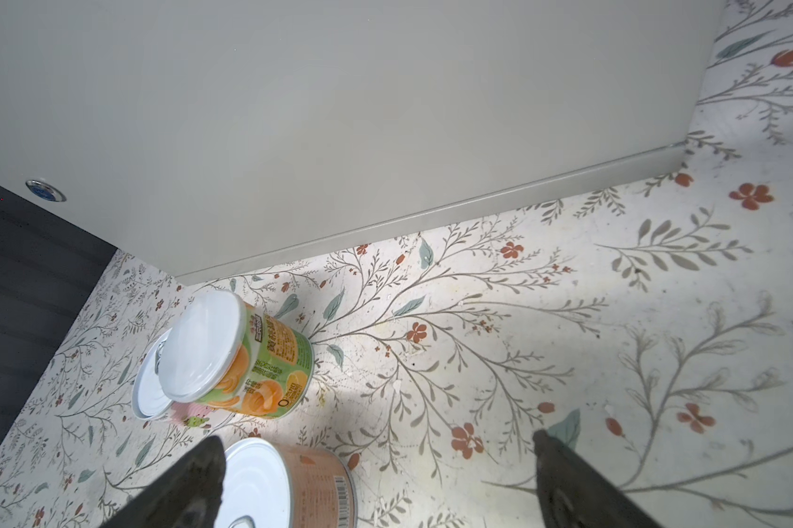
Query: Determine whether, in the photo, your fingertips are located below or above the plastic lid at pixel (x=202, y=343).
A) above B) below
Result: B) below
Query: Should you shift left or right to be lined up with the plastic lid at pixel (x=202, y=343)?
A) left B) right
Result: A) left
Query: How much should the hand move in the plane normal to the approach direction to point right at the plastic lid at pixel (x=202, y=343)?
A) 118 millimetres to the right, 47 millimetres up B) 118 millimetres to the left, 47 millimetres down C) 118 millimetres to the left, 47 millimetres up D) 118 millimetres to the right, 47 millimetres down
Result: B) 118 millimetres to the left, 47 millimetres down
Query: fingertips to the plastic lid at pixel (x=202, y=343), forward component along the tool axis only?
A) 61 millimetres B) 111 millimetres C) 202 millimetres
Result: B) 111 millimetres
